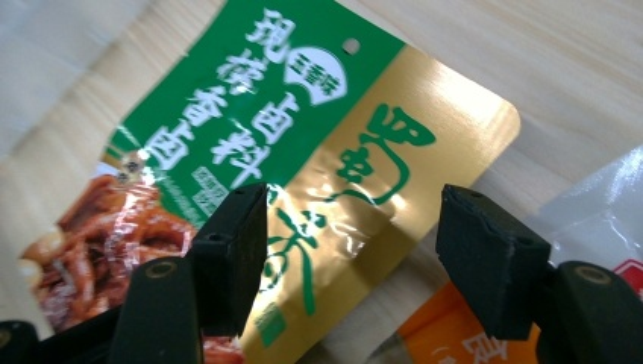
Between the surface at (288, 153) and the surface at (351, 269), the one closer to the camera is the surface at (351, 269).
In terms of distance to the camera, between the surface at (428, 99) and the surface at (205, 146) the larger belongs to the surface at (205, 146).
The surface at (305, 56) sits 158 millimeters from the camera.
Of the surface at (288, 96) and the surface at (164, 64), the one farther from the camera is the surface at (164, 64).
